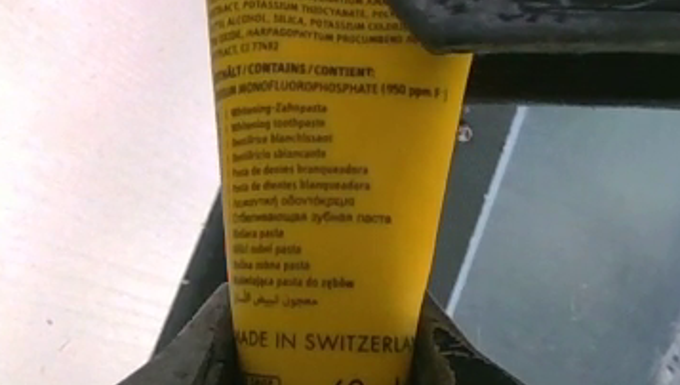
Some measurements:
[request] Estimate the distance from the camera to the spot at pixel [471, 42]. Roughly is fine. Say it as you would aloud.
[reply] Four inches.
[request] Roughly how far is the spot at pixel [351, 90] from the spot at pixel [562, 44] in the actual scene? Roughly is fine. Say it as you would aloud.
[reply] One inch.
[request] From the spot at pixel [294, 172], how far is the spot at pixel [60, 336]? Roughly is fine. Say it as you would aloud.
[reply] Seven inches.
